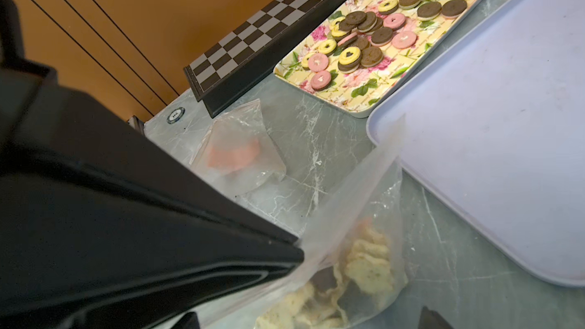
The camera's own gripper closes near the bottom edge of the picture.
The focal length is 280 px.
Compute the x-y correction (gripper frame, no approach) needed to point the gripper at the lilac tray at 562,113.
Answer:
right 21.4 cm, up 2.1 cm
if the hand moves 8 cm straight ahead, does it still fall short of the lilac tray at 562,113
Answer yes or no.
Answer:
yes
